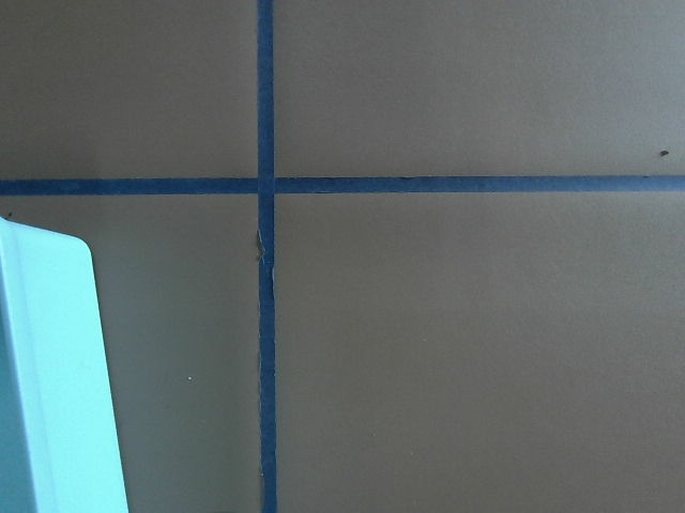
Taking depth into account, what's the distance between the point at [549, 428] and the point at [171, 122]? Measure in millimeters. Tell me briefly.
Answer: Roughly 309 mm in a straight line.
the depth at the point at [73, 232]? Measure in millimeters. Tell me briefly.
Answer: Looks like 306 mm.
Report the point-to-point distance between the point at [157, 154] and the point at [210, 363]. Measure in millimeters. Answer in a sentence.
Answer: My estimate is 135 mm.
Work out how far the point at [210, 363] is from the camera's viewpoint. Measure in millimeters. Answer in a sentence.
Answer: That's 311 mm.
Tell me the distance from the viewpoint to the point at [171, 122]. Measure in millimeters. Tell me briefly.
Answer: About 307 mm from the camera.
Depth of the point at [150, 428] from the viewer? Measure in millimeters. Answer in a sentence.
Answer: I'd estimate 310 mm.
